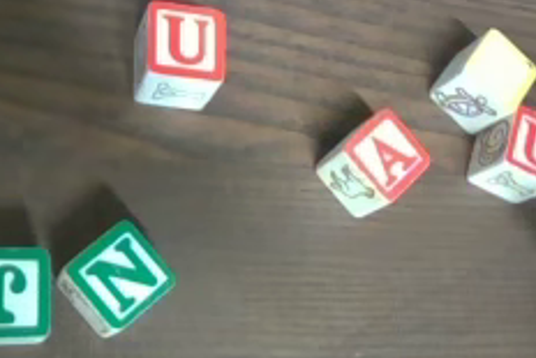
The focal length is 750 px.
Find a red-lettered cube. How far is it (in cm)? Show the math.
Location: (181, 58)
Edge pixels: (180, 5), (180, 107)
Apparent size = 107 − 5 = 102 px
Actual size ≈ 3.9 cm
Depth = focal length × actual size / apparent size = 750 × 3.9 / 102 = 28.7 cm
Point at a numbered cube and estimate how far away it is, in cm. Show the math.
Location: (1, 276)
Edge pixels: (3, 250), (3, 345)
Apparent size = 345 − 250 = 95 px
Actual size ≈ 3.1 cm
Depth = focal length × actual size / apparent size = 750 × 3.1 / 95 = 24.5 cm
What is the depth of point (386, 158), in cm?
30.3
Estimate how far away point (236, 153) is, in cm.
31.6
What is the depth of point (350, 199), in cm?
32.1
